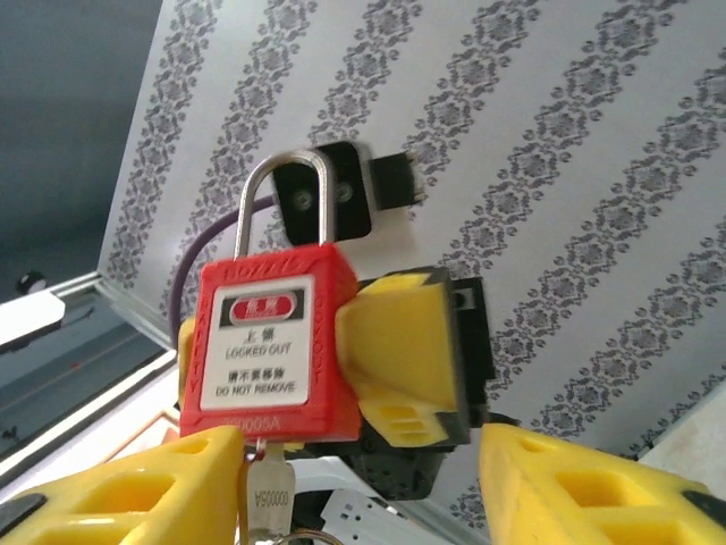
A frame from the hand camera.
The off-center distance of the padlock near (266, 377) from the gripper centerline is 2 cm to the left.
